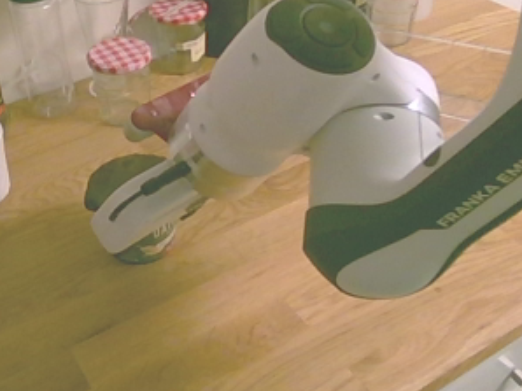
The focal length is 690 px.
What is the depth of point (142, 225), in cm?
53.9
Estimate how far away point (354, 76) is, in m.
0.428
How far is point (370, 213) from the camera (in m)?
0.394
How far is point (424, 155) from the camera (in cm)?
36.5
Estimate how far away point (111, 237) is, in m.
0.560
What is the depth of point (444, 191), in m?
0.363
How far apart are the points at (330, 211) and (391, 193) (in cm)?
4.9
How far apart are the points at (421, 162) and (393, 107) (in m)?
0.099
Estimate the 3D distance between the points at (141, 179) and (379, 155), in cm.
18.5
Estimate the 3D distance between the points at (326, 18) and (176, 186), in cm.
18.4
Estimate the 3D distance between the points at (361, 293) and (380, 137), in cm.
10.3
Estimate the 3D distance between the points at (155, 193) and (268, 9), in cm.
17.1
